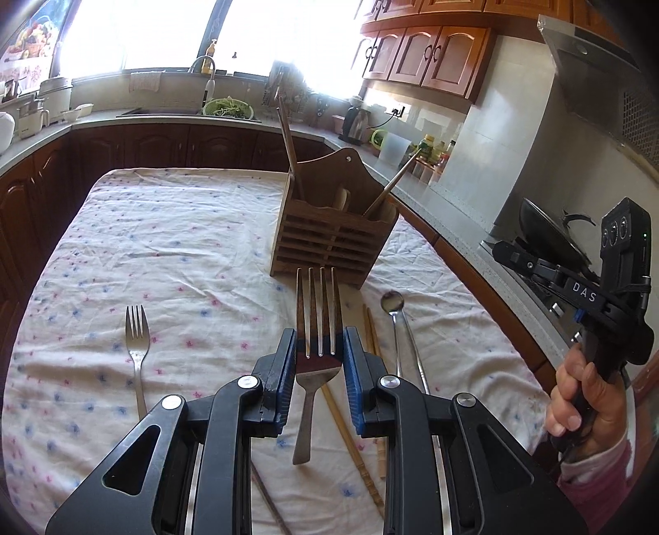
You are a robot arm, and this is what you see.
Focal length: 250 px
For this image, determine the depth of pixel (126, 418). Answer in centimeters. Roughly is fine. Number only.
=> 14
Between pixel (463, 254) and pixel (126, 418), how far is it? Answer in centimeters. Roughly is fine. Number only.
=> 71
how far pixel (188, 361) from pixel (456, 210)
Answer in centimeters. Roughly is fine. Number only.
=> 100
